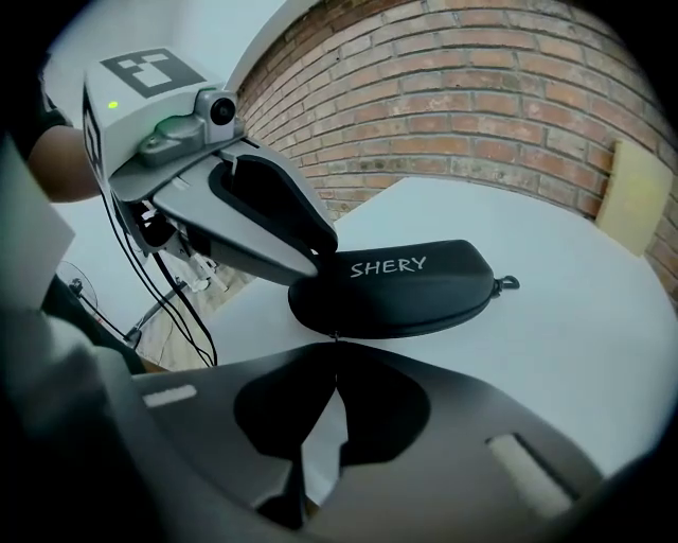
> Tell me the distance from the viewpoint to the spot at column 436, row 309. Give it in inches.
Approximately 3.3 inches.
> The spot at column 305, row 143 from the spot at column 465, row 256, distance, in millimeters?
The distance is about 811 millimeters.
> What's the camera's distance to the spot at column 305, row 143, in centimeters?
About 62.7 centimeters from the camera.
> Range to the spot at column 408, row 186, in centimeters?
Approximately 38.0 centimeters.
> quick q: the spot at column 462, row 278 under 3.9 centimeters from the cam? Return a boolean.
False
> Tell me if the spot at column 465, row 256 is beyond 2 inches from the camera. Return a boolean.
True
